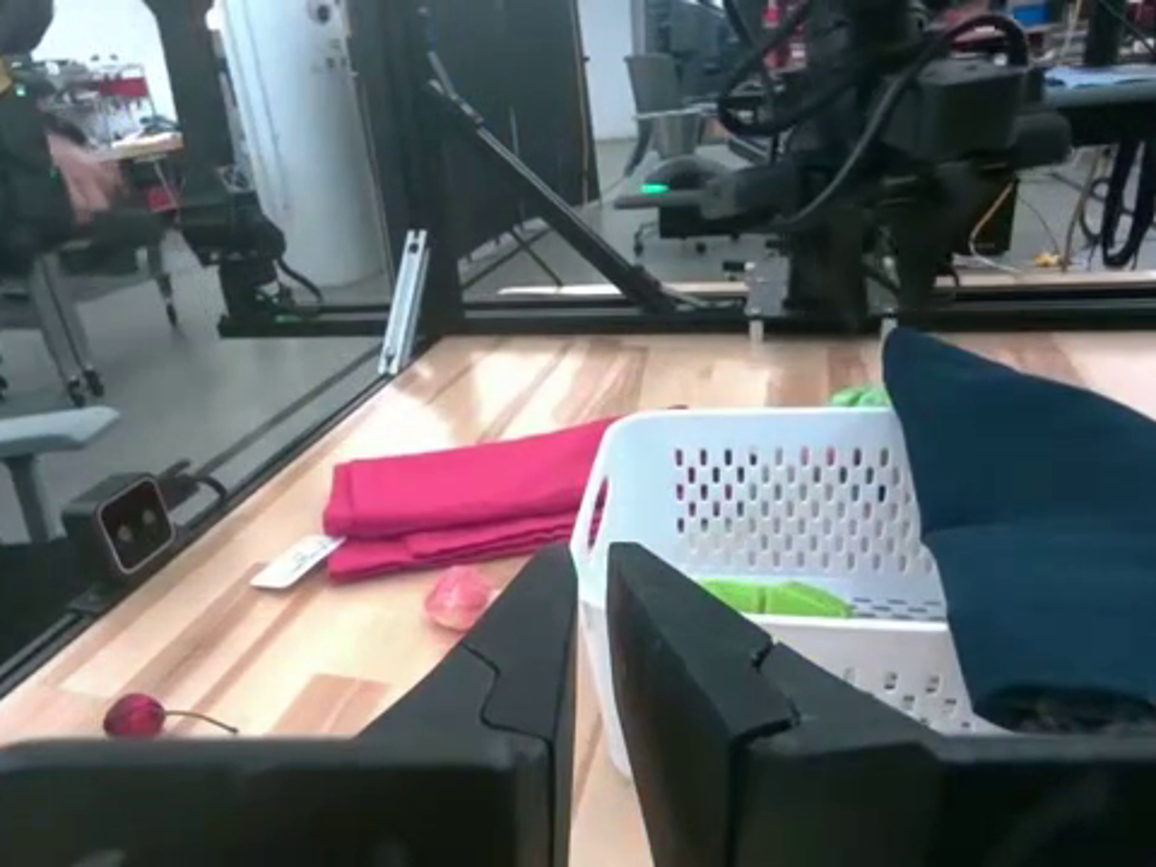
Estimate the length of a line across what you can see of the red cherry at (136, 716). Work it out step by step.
Actual size ≈ 2.3 cm
Edge pixels: (104, 716), (164, 716)
Size in the image = 164 − 104 = 60 px
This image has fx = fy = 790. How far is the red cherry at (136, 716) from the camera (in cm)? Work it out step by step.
Depth = focal length × actual size / size in the image = 790 × 2.3 / 60 = 30.3 cm
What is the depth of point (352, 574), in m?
0.414
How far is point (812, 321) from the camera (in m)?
0.681
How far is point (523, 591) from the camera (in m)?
0.088
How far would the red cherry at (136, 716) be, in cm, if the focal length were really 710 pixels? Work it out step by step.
Depth = focal length × actual size / size in the image = 710 × 2.3 / 60 = 27.2 cm
